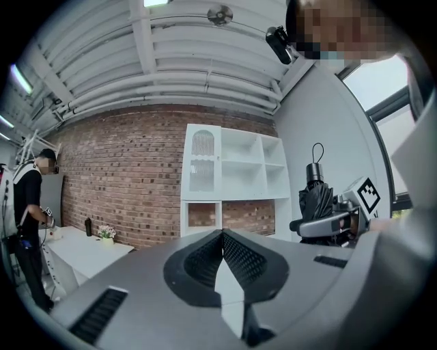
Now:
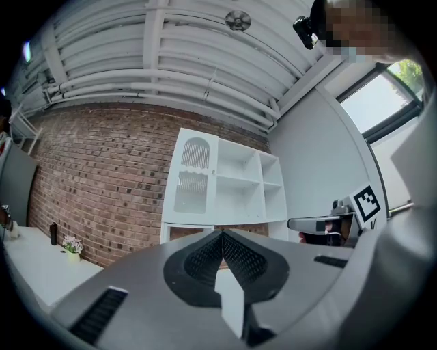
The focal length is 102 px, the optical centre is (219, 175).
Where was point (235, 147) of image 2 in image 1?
[237, 133]
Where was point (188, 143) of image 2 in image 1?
[195, 135]
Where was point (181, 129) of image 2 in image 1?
[188, 124]
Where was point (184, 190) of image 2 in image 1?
[195, 175]
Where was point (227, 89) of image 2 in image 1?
[225, 79]
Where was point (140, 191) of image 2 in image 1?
[161, 180]
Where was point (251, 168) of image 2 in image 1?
[255, 151]
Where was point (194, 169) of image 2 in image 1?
[203, 157]
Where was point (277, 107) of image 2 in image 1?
[279, 89]
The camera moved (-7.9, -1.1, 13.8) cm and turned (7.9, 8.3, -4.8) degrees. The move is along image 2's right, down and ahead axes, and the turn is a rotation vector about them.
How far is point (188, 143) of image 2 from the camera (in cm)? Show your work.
Match in image 1: (195, 135)
Lens distortion: small
Corrected for the turn = (195, 135) rotated by (-7.9, -8.3, 4.8) degrees = (183, 147)
Disparity in x = 183 - 188 = -5 px, too small to triangulate
Estimated depth ≈ 69.0 cm
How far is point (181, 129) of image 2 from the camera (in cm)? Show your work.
Match in image 1: (188, 124)
Lens distortion: small
Corrected for the turn = (188, 124) rotated by (-7.9, -8.3, 4.8) degrees = (177, 135)
Disparity in y = 135 - 129 = 6 px, too small to triangulate
Estimated depth ≈ 70.6 cm
